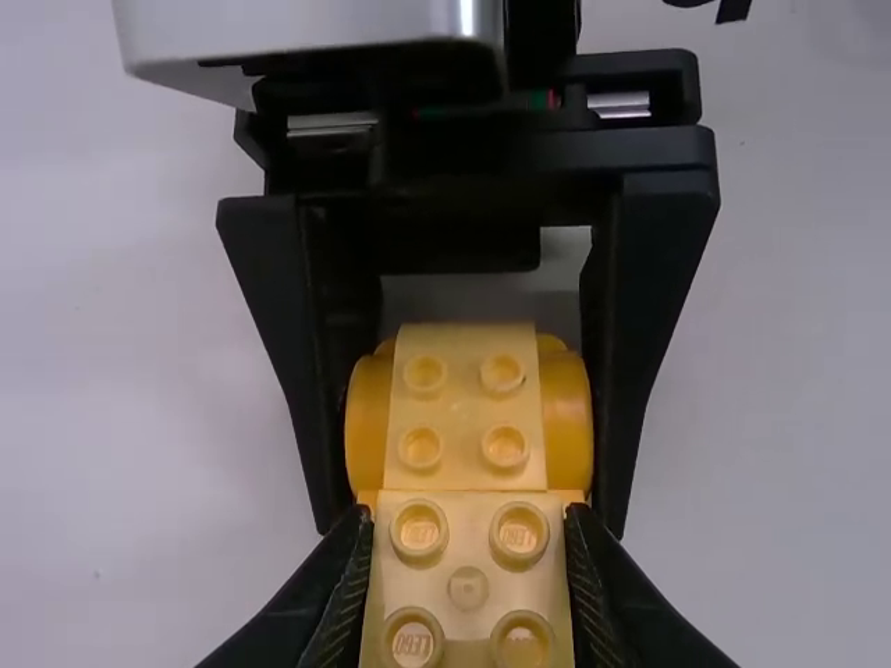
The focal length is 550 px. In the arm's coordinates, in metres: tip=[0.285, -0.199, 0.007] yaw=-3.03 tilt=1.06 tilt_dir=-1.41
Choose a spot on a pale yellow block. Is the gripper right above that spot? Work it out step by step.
Pale yellow block: pixel (475, 599)
Spot straight below the gripper: (460, 536)
Offset right in the picture: about 0.003 m
Offset up in the picture: about -0.011 m
Picture right, in the arm's axes = (cos(yaw), sin(yaw)) = (cos(-3.03), sin(-3.03)) = (-0.994, -0.111)
Picture up, in the arm's axes = (-sin(yaw), cos(yaw)) = (0.111, -0.994)
Move = offset right * picture right + offset up * picture up = 0.003 * (-0.994, -0.111) + (-0.011) * (0.111, -0.994) = (-0.004, 0.011) m
Target = tip + move = (0.285, -0.199) + (-0.004, 0.011) = (0.281, -0.188) m
Length of the move = sqrt((-0.004)^2 + 0.011^2) = 0.012 m
Lined up (within 0.02 m)? 0.012 < 0.02, so yes
